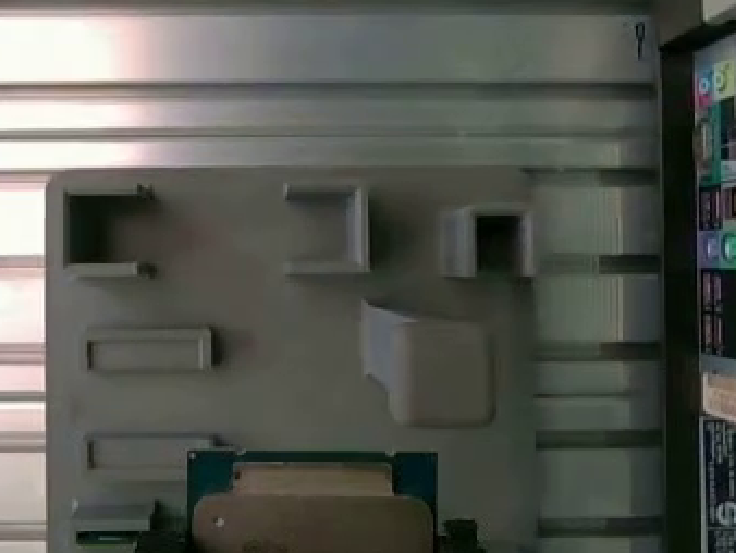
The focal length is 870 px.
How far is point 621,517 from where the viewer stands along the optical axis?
41.5cm

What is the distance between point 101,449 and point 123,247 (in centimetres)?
8.9

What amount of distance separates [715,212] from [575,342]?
8.2cm

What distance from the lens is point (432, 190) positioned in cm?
39.5

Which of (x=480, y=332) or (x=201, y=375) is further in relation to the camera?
(x=201, y=375)

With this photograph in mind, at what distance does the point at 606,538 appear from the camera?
16.29 inches

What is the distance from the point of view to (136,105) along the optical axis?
0.385 metres

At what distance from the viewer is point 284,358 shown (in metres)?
0.387

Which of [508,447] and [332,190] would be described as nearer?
[332,190]

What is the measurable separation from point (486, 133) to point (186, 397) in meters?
0.181

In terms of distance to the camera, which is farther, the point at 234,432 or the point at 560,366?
the point at 560,366

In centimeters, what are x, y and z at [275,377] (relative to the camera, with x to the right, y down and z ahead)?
(-4.2, 4.5, 38.7)

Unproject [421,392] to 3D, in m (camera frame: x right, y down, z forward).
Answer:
(0.015, 0.033, 0.252)

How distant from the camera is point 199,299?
1.253 feet

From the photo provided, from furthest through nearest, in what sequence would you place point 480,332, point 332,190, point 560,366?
point 560,366 → point 332,190 → point 480,332

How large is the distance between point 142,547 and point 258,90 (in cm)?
27.8

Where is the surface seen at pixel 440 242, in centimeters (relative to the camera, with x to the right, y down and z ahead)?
(3.2, -1.5, 39.5)

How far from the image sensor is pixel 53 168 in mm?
381

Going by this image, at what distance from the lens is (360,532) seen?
0.510 ft

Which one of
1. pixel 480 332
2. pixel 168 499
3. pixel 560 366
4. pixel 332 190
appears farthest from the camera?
pixel 560 366

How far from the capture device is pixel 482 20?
403mm

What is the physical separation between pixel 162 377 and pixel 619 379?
8.17 inches

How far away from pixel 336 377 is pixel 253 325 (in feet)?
0.143
